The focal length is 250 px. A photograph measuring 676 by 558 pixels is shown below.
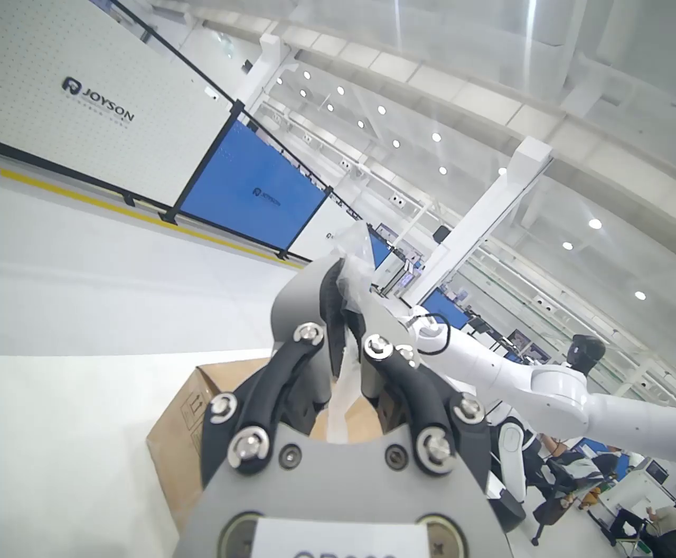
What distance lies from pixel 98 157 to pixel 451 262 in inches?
229.67

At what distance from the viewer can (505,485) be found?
1.556 m

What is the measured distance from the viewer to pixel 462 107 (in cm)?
492.5

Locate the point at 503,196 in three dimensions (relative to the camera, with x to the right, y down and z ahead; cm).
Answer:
(313.5, -163.8, 493.5)

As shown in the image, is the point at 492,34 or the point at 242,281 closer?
the point at 242,281

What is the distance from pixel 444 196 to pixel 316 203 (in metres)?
5.013

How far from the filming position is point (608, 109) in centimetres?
367.1

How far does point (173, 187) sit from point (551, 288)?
807.9cm

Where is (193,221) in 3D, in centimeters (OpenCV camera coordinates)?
(-145.0, -54.2, 235.1)

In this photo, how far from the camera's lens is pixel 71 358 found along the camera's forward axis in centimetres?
35.9

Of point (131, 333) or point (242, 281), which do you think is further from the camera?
point (242, 281)

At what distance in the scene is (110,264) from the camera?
4.318 ft

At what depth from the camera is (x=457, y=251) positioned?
5691 mm

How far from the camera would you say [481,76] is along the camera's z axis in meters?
4.635

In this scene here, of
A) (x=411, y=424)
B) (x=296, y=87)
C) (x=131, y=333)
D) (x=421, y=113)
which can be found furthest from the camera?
(x=296, y=87)

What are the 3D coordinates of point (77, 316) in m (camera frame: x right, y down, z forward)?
(-1.105, 0.157, 0.972)

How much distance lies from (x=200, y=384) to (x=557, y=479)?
2.837 metres

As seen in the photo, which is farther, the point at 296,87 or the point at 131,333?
the point at 296,87

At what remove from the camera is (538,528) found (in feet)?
6.024

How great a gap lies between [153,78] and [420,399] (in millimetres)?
2340

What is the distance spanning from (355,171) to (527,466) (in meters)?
6.770

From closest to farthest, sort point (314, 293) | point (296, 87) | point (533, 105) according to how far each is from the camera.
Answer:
point (314, 293) → point (533, 105) → point (296, 87)

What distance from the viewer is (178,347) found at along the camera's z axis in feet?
3.937
